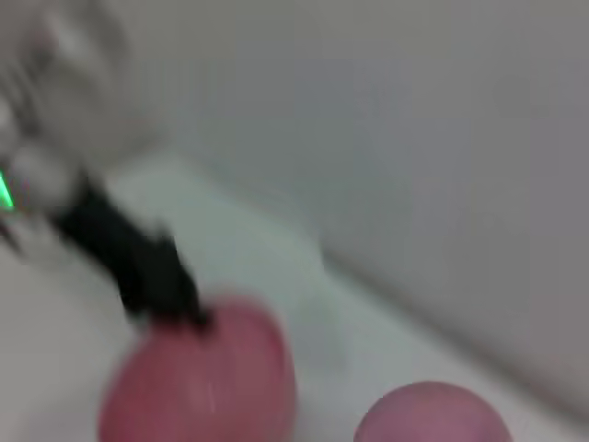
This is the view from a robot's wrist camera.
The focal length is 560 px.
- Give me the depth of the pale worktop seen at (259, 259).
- 66.2 cm
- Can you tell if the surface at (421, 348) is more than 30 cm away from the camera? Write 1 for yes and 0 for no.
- 1
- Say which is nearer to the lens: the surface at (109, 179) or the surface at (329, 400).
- the surface at (329, 400)
